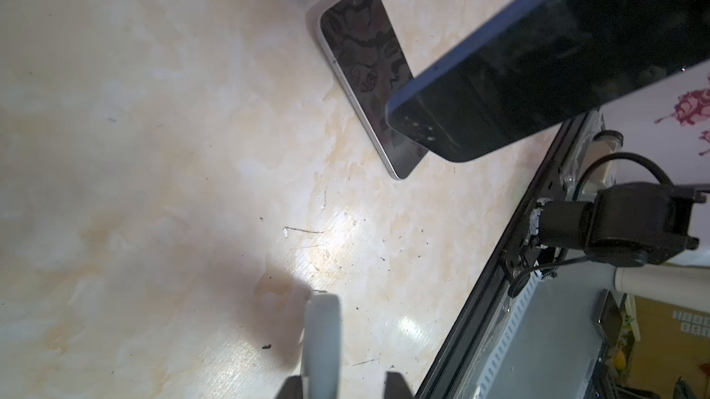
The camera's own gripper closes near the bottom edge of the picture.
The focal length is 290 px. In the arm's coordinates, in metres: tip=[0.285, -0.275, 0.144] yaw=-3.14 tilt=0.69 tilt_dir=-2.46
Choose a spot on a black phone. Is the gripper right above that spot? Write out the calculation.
Black phone: at (356, 34)
Where the gripper would land: (341, 392)
Gap right in the picture ≈ 0.092 m
Gap up in the picture ≈ 0.192 m
Picture right, in the arm's axes = (cos(yaw), sin(yaw)) = (cos(-3.14), sin(-3.14)) = (-1.000, -0.002)
Picture up, in the arm's axes = (-sin(yaw), cos(yaw)) = (0.002, -1.000)
Move = gap right × picture right + gap up × picture up = 0.092 × (-1.000, -0.002) + 0.192 × (0.002, -1.000) = (-0.092, -0.192) m
New position = tip + move = (0.285, -0.275) + (-0.092, -0.192) = (0.193, -0.467) m
Distance to move = √((-0.092)² + (-0.192)²) = 0.213 m
Lined up (within 0.02 m)? 0.213 ≥ 0.02, so no
